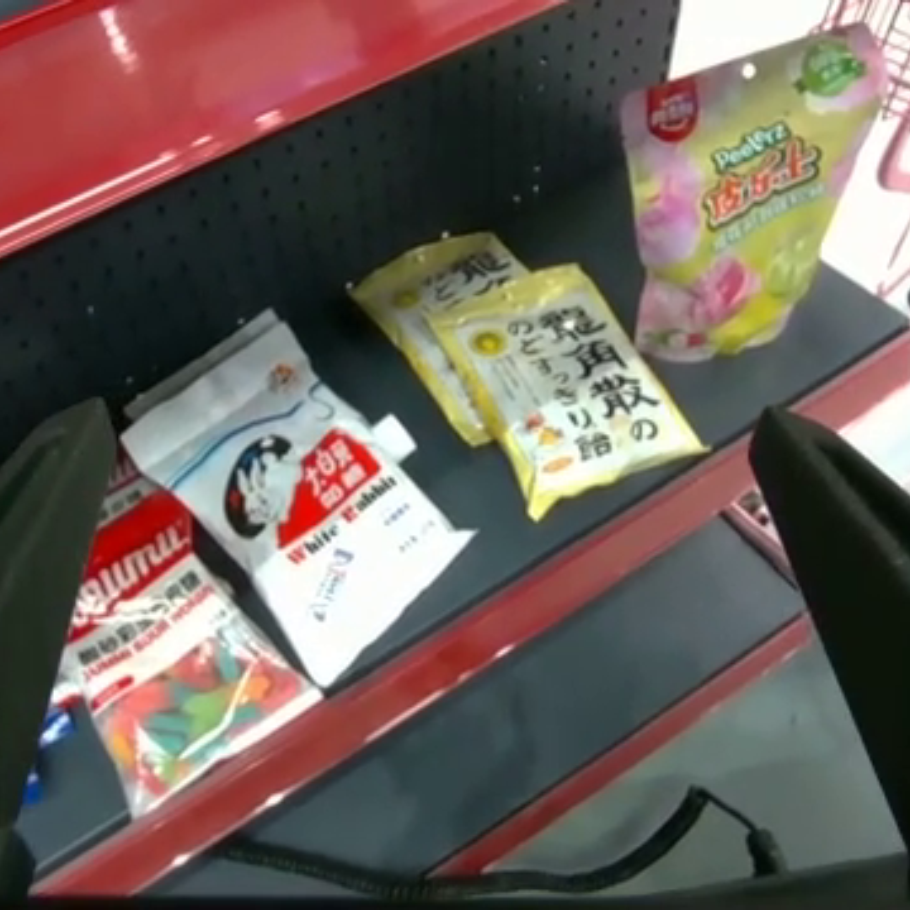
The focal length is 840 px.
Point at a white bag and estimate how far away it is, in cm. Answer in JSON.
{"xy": [256, 443], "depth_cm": 55.5}
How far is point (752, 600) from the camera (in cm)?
92.4
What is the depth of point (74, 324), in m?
0.571
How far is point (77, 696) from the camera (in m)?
0.517
